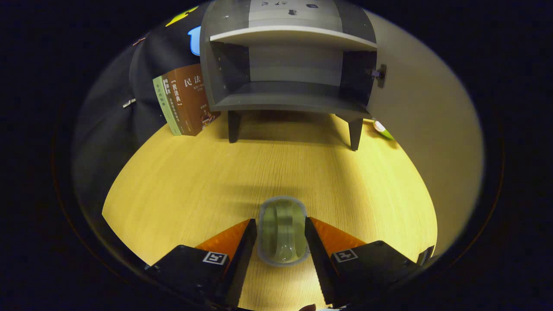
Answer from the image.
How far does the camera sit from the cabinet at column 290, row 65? 0.392 meters
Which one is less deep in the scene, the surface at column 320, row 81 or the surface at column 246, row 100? the surface at column 246, row 100
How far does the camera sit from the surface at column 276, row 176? 0.275 meters
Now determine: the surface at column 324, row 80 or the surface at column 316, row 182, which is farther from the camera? the surface at column 324, row 80
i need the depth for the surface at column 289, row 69 0.406 meters
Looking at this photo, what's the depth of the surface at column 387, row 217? 0.191 meters
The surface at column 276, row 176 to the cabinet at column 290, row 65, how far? 0.445 meters
